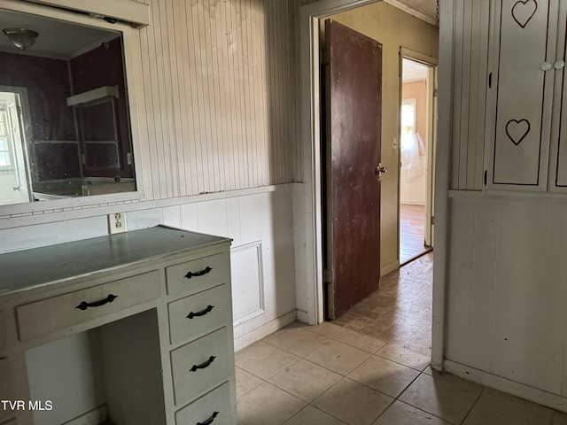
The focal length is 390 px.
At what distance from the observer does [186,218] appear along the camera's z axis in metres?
2.04

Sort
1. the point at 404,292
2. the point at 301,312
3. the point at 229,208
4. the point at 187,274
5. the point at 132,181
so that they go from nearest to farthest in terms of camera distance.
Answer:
the point at 187,274 → the point at 132,181 → the point at 229,208 → the point at 301,312 → the point at 404,292

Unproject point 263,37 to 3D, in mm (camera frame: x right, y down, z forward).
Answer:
(-122, -1067, 2357)

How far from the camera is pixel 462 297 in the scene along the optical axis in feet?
6.64

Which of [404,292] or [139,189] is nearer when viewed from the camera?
[139,189]

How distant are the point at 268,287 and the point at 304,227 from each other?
466 mm

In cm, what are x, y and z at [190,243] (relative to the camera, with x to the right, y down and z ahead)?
(-37, 13, 155)

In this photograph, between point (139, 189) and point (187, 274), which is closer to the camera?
point (187, 274)

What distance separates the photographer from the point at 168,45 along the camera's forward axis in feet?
6.18

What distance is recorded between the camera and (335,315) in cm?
279

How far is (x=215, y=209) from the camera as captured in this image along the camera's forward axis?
2172 millimetres

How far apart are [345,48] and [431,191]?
2324 millimetres

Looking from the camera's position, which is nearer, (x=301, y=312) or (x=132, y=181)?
(x=132, y=181)

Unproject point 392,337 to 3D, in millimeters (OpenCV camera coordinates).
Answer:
(710, 813, 2508)

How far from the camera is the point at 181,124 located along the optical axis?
77.8 inches

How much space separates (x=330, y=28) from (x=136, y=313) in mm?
2111

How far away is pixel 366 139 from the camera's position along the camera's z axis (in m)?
3.00

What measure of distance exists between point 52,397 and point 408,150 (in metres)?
7.44

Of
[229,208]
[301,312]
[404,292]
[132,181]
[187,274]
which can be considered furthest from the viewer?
[404,292]

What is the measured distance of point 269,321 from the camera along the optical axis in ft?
8.49

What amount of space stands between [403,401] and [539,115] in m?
1.45

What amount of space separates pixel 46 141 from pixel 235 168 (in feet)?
3.19

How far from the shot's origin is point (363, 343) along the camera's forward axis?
2447 millimetres
